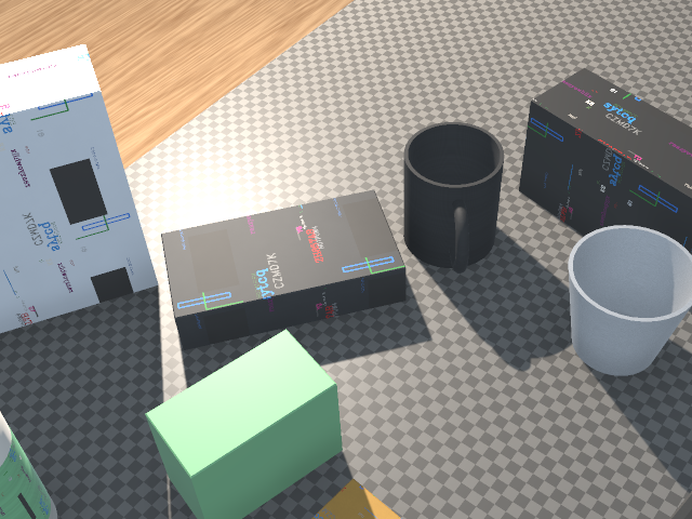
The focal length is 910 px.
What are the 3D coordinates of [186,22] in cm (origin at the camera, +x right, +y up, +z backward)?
(-36.7, 54.6, -208.4)

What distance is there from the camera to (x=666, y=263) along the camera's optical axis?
25.48 inches

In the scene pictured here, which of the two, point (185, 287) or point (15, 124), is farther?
point (185, 287)

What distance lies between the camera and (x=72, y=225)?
66.1 cm

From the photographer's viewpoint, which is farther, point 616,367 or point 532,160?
point 532,160

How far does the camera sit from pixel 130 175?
0.83 m

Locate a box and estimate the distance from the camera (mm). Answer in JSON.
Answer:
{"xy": [12, 193], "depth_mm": 622}

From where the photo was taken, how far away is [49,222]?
0.65m

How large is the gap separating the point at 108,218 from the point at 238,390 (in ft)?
0.61

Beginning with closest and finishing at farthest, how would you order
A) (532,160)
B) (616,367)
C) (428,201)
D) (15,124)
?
(15,124) → (616,367) → (428,201) → (532,160)

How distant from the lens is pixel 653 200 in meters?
0.67

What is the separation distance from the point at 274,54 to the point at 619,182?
140.0 cm

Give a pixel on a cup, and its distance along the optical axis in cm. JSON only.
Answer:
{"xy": [630, 289], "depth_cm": 67.8}

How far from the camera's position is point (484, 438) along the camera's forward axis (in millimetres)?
628

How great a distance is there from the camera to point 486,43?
3.095ft

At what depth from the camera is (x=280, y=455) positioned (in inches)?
22.69

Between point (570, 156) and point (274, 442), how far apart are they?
332 mm

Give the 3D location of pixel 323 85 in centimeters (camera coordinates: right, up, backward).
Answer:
(-2.2, 17.3, -90.7)

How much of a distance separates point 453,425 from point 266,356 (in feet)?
0.48
